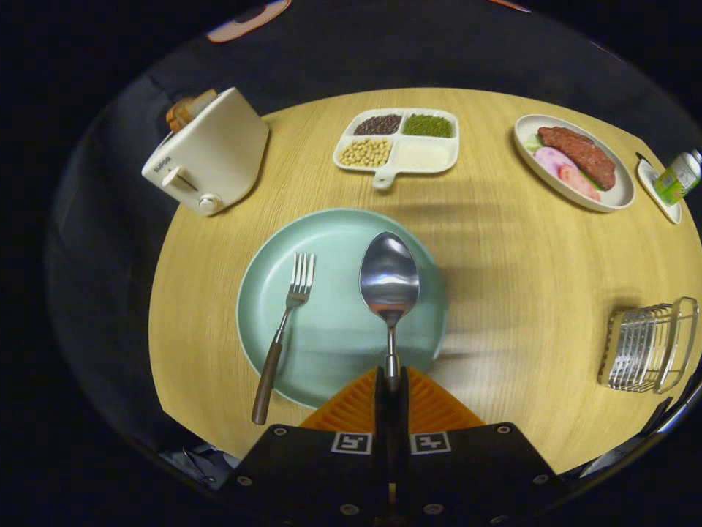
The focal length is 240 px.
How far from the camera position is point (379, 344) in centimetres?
20.6

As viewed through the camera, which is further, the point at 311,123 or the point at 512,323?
the point at 311,123

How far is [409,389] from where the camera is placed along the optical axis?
4.14 inches

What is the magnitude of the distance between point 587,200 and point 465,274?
193 millimetres

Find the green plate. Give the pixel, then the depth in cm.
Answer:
[336, 344], 21.9 cm

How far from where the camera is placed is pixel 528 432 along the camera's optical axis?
0.127m

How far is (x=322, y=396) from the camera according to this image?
195mm

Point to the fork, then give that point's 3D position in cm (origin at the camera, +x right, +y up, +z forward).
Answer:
(272, 364), at (-7.8, -10.6, 19.9)

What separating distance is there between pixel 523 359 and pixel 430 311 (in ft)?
0.357

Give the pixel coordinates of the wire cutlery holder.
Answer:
[650,345]

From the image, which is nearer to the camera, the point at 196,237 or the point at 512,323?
the point at 512,323

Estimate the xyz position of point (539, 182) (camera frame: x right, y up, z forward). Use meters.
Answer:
(0.227, 0.122, 0.215)

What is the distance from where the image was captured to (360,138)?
29.9cm

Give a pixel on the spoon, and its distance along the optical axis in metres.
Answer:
(388,274), 0.156 metres

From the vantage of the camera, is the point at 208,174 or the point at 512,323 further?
the point at 208,174

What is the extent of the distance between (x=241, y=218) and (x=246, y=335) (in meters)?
0.201

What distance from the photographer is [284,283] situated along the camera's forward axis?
0.256 metres

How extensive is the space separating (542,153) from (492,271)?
0.212 m

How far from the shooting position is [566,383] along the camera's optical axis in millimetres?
133

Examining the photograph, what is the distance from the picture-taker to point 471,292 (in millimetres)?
203

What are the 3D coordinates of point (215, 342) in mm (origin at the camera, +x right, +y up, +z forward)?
(-196, -121, 280)
